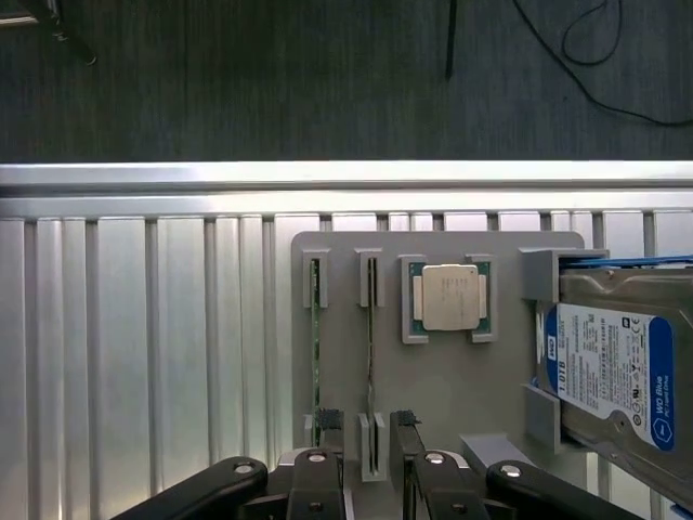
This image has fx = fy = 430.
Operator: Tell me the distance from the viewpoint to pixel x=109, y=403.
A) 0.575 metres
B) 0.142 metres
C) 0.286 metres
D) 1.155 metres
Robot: C) 0.286 metres
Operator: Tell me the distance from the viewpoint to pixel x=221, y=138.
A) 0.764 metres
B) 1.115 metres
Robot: B) 1.115 metres
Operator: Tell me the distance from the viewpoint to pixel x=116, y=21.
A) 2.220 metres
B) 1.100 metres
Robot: B) 1.100 metres
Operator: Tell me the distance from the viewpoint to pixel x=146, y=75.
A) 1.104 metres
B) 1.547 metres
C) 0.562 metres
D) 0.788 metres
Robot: A) 1.104 metres
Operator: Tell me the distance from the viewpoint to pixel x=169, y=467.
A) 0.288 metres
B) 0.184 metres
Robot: A) 0.288 metres
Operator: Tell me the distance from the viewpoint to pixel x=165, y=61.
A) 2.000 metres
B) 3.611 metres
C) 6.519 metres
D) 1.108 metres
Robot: D) 1.108 metres
